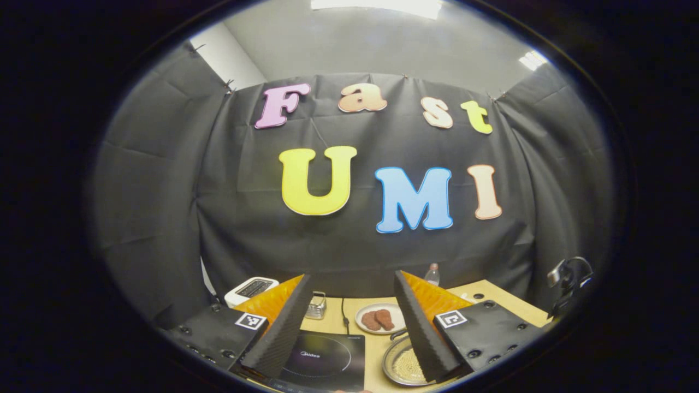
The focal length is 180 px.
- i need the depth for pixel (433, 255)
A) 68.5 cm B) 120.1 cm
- A
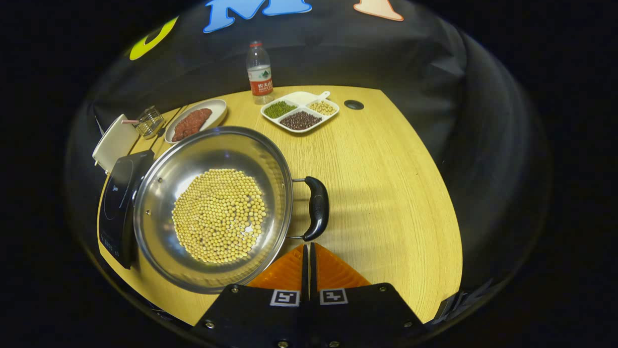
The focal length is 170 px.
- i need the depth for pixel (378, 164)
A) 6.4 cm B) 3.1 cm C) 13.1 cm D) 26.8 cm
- D
